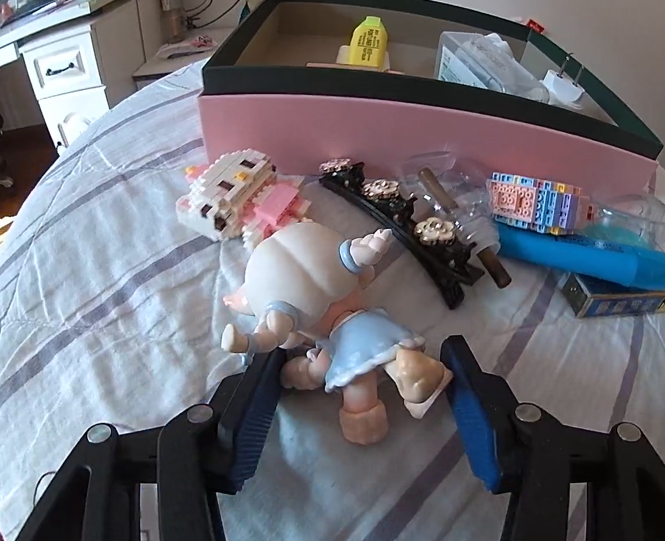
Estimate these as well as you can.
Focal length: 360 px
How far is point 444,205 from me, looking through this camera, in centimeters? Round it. 16 centimeters
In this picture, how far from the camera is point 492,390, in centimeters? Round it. 8 centimeters
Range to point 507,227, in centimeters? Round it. 15 centimeters
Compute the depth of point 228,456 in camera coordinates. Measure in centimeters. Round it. 7 centimeters
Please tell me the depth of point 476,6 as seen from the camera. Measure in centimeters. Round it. 99 centimeters
